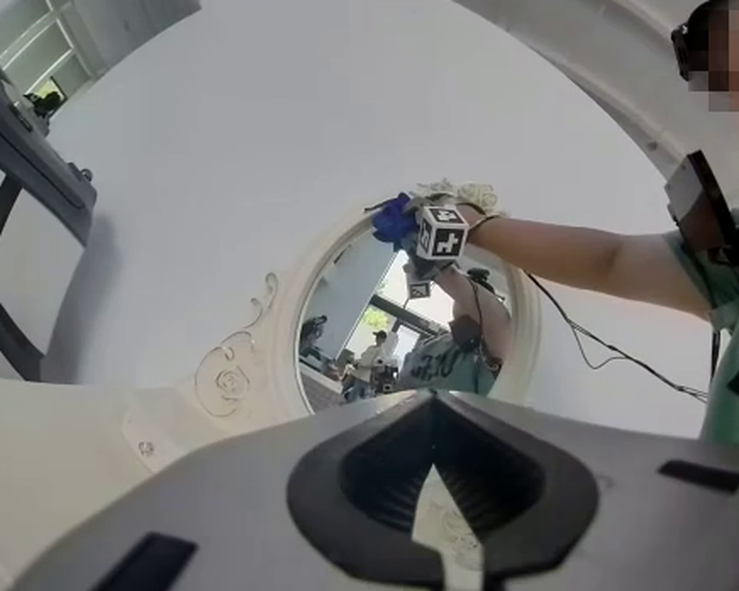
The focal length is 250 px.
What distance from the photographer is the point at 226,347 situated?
0.505m

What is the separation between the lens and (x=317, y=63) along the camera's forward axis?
69.7 centimetres

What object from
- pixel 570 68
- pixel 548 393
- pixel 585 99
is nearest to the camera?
pixel 548 393

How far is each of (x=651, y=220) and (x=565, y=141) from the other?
0.486m

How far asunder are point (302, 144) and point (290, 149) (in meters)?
0.033

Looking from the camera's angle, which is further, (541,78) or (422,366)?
(541,78)

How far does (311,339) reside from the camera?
1.749ft

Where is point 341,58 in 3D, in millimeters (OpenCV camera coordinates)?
(-147, -833, 706)

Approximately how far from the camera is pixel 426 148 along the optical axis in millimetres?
608

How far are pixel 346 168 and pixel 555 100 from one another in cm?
99.1

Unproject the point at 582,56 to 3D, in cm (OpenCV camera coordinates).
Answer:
(314.3, -378.8, 206.2)

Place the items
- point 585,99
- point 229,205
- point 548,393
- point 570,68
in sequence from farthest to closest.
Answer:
point 570,68, point 585,99, point 229,205, point 548,393

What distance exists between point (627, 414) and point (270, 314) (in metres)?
0.919

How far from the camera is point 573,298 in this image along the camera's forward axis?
20.35 inches

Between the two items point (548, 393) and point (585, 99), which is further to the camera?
point (585, 99)

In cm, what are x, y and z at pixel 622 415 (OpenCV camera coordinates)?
(63.9, 35.2, 44.4)

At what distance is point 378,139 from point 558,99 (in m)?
0.917

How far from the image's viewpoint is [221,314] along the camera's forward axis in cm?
51.9

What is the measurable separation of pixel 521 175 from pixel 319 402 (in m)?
0.776

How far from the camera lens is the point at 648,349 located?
1.575 feet

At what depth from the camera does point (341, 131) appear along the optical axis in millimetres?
617

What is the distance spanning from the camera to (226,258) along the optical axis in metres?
0.543

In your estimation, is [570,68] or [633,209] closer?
[633,209]
